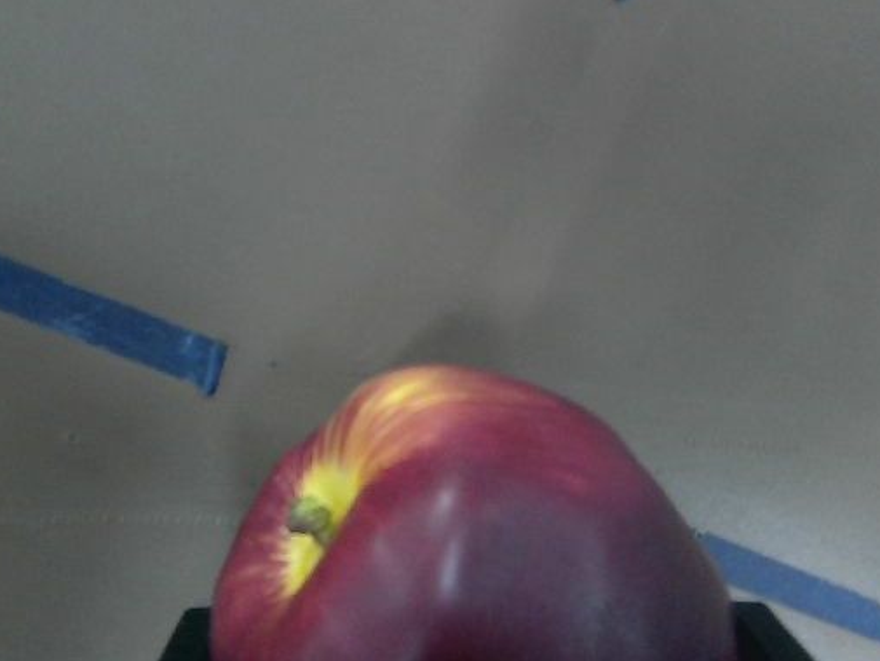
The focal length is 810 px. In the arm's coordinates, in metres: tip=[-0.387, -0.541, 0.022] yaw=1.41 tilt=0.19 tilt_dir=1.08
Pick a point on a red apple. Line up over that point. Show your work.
Red apple: at (459, 572)
Where the gripper would land: (446, 575)
Error right in the image ≈ -0.012 m
Error up in the image ≈ 0.031 m
Image right, in the arm's axes = (cos(yaw), sin(yaw)) = (cos(1.41), sin(1.41)) = (0.160, 0.987)
Image up, in the arm's axes = (-sin(yaw), cos(yaw)) = (-0.987, 0.160)
Move = error right × image right + error up × image up = -0.012 × (0.160, 0.987) + 0.031 × (-0.987, 0.160) = (-0.033, -0.007) m
New position = tip + move = (-0.387, -0.541) + (-0.033, -0.007) = (-0.420, -0.548) m
Length of the move = √((-0.033)² + (-0.007)²) = 0.034 m
Lined up before moving (within 0.02 m)? 0.034 ≥ 0.02, so no
